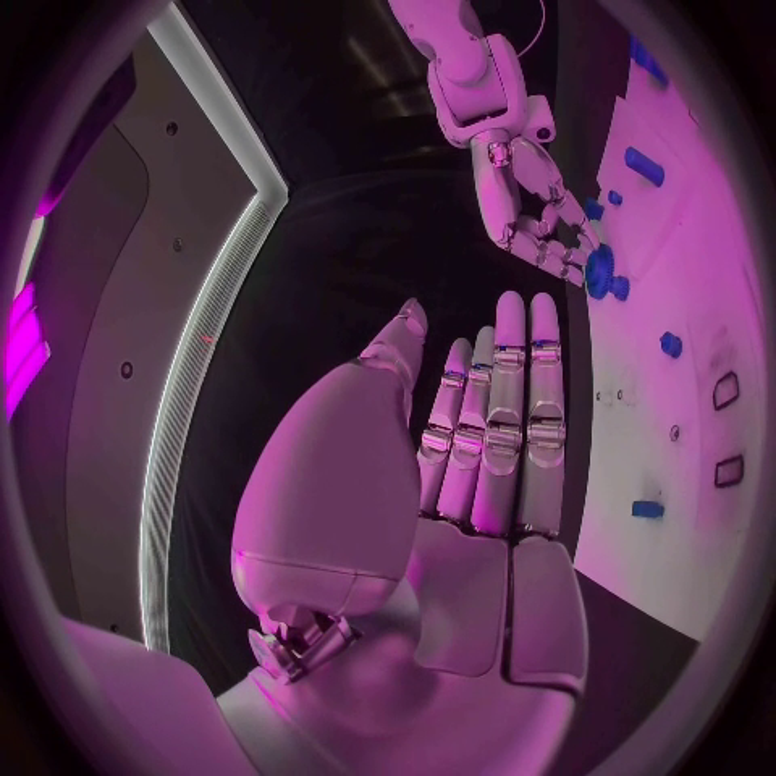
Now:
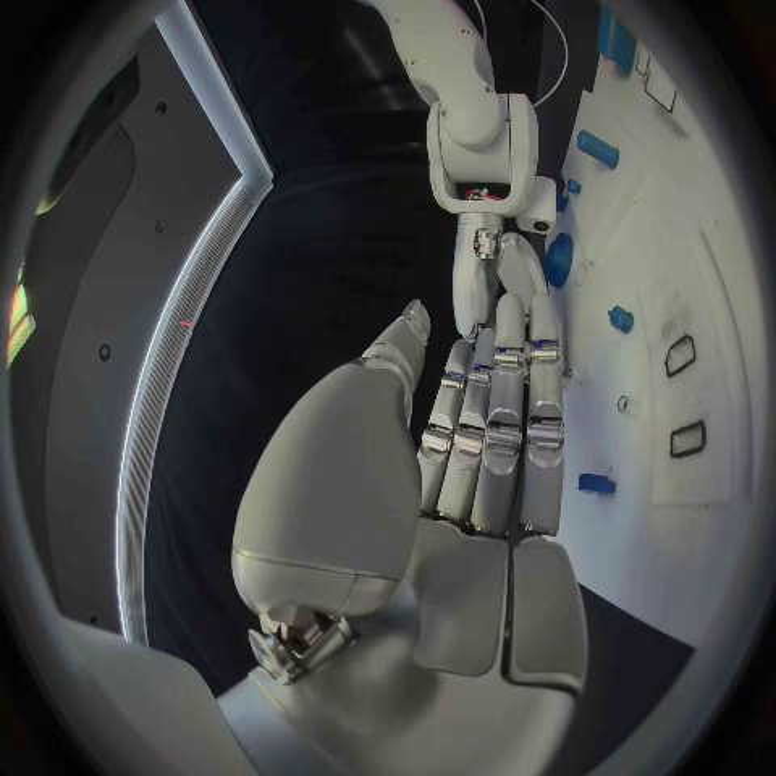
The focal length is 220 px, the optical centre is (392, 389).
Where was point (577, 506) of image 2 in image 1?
[628, 530]
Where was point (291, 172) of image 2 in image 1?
[306, 185]
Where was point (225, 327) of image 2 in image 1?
[247, 343]
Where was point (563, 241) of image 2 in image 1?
[604, 253]
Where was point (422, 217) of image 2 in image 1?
[444, 224]
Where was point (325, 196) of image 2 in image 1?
[343, 207]
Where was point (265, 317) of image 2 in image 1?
[288, 332]
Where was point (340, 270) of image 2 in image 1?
[363, 282]
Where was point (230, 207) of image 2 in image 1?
[246, 223]
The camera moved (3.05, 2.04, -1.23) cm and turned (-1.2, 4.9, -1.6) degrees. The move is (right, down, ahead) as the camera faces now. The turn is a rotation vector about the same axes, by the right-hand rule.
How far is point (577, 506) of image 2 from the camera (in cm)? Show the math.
Same point in image 1: (628, 530)
Lens distortion: too large to triangulate
Depth by eye ≈ 14.2 cm
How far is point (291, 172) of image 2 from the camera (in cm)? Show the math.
Same point in image 1: (306, 185)
Lens distortion: too large to triangulate
Depth by eye ≈ 97.3 cm
